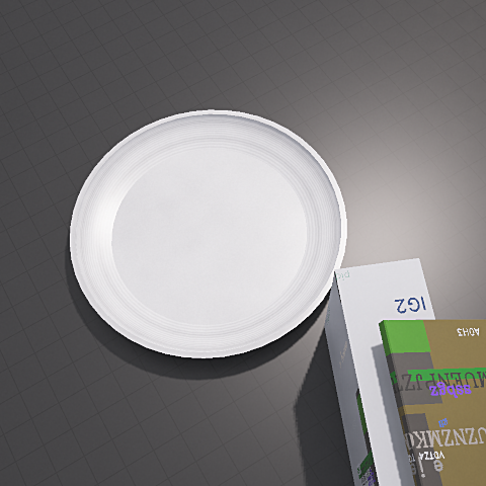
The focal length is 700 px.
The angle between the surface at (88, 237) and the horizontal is 27 degrees.
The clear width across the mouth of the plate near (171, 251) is 6 inches.
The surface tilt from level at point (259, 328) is 24 degrees.
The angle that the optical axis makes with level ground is 64 degrees.
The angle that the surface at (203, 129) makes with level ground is 26 degrees.
